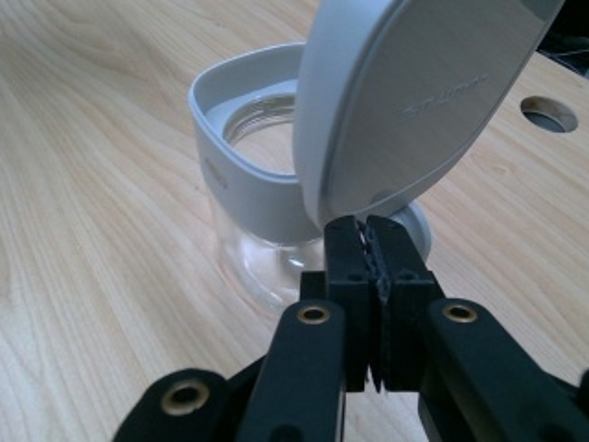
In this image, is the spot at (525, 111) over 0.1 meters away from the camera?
Yes
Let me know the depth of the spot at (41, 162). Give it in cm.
Roughly 27 centimeters.
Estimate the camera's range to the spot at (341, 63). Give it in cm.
The camera is 8 centimeters from the spot at (341, 63).
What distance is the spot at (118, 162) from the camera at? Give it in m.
The camera is 0.27 meters from the spot at (118, 162).
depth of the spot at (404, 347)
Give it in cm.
Looks like 8 centimeters.
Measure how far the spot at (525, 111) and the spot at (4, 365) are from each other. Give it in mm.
Best guess: 399 millimeters.
